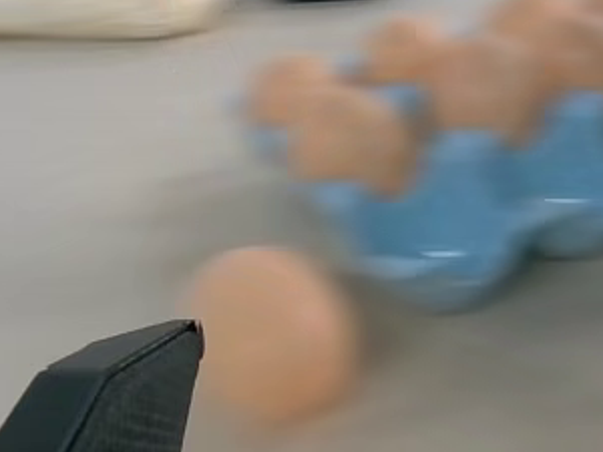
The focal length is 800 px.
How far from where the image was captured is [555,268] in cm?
23.9

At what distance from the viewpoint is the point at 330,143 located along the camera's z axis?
0.240 metres

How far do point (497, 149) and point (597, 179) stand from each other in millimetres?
32

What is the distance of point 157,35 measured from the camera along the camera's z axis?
1.573 feet

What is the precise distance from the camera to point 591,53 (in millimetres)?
256

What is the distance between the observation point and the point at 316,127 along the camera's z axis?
24.2cm

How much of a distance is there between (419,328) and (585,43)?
0.372 ft

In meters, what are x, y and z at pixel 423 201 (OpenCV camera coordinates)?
(0.035, -0.007, 0.229)

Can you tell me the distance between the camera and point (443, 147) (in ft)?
0.753

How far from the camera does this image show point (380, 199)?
9.22 inches

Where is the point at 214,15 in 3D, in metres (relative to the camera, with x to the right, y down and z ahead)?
(-0.050, -0.125, 0.495)

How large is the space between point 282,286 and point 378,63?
0.117 m

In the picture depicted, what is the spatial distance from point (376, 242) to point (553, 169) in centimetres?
6.1

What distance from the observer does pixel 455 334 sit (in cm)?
21.7

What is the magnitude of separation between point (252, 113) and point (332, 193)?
0.070m

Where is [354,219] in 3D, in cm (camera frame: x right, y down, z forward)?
(1.5, -0.1, 22.5)

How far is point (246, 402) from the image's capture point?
0.174 m
